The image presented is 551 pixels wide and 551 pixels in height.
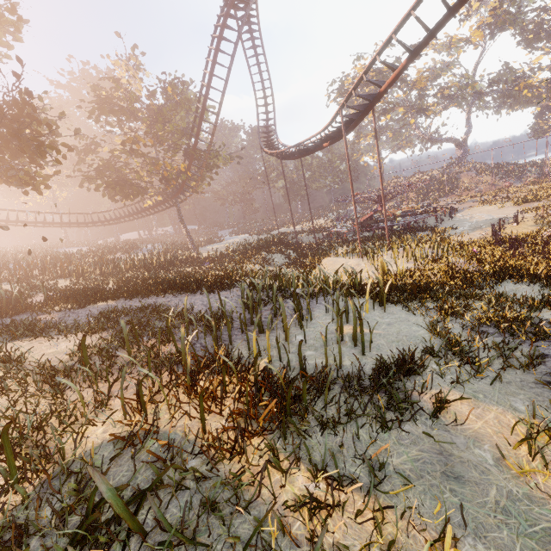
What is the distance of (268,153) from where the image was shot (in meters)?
29.3

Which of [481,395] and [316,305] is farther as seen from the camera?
[316,305]

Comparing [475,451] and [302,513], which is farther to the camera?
[475,451]

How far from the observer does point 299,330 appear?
7.10m

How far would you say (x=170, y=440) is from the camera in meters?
3.73

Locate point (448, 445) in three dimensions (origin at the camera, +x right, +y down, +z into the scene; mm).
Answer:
(2078, 2047, 3316)

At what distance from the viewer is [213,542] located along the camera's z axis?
2.45 m

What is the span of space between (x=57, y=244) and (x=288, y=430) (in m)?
59.3

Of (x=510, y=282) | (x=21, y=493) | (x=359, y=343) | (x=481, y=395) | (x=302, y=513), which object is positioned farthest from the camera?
(x=510, y=282)

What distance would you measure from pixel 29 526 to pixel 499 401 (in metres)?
5.86

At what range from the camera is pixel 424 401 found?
4.09 meters

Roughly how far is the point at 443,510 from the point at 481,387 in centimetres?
240

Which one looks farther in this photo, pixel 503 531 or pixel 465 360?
pixel 465 360

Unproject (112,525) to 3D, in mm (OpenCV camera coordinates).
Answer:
(-1587, 2433, 2680)

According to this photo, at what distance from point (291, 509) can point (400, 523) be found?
1.00 meters

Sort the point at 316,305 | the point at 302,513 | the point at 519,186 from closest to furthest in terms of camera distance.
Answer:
the point at 302,513
the point at 316,305
the point at 519,186

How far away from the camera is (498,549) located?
89.8 inches

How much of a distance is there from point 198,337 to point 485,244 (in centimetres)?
1731

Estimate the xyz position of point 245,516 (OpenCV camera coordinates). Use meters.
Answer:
(-0.28, 2.31, 2.64)

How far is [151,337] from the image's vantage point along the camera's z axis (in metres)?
7.55

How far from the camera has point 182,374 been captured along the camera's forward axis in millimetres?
5039

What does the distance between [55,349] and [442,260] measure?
47.3 feet

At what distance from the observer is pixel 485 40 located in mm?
50406
